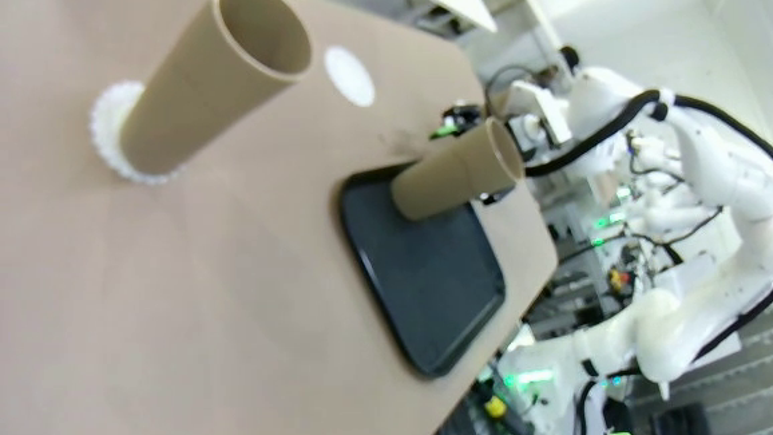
teleop here, will the cup seen at (479, 163) fit between the pads at 5 cm open?

Nope

What is the depth value of the black tray? In cm, please.

65.8

Find the distance between the cup seen at (479, 163) and the camera. In cm, please.

55.3

